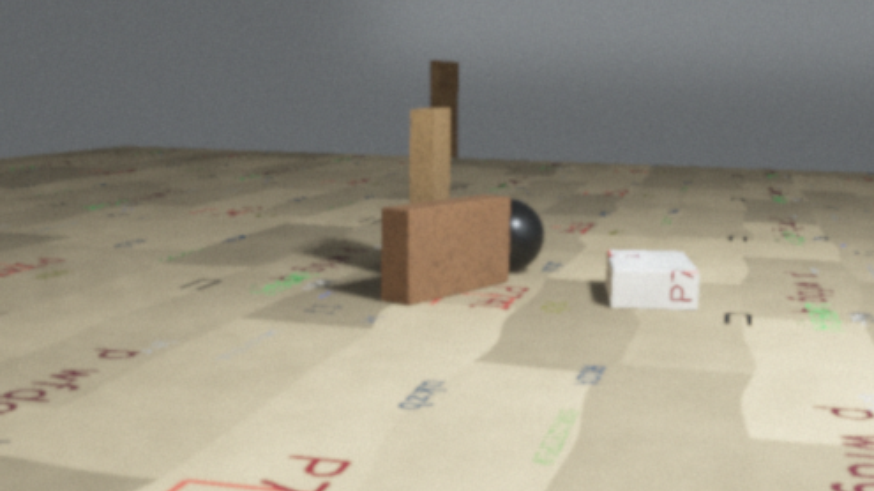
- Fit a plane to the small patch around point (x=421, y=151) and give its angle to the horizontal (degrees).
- 90 deg.
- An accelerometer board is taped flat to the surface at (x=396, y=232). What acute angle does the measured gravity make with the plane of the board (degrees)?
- 0 deg.
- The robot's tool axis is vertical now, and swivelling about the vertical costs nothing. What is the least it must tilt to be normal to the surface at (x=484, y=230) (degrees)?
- 90 deg.
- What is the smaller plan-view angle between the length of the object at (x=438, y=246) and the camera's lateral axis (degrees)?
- 51 deg.
